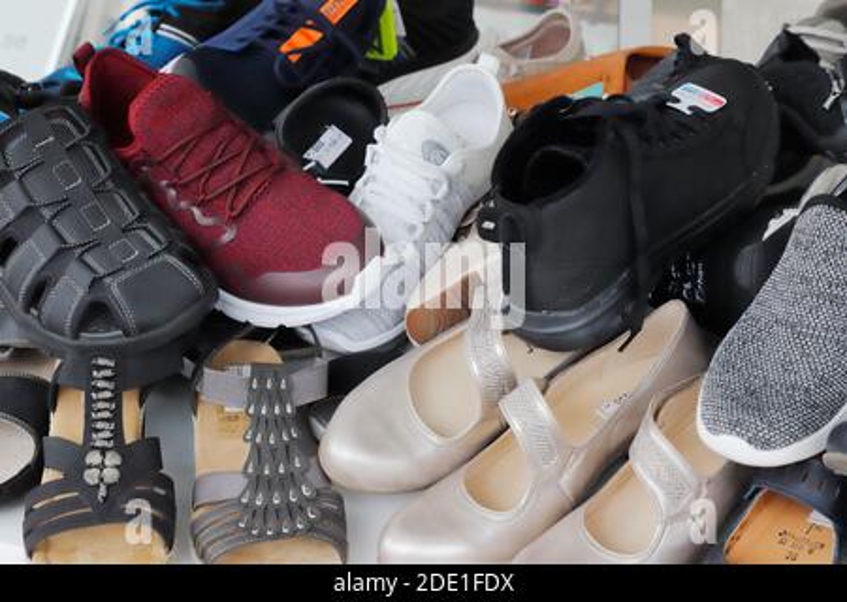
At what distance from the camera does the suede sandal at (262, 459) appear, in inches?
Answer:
40.3 in.
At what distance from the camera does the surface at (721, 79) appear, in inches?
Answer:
43.7 in.
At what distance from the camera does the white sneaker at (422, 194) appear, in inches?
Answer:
45.5 in.
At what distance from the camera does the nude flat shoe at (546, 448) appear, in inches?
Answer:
38.6 in.
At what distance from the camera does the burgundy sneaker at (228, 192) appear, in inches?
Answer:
44.4 in.
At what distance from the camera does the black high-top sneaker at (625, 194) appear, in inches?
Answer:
40.4 in.
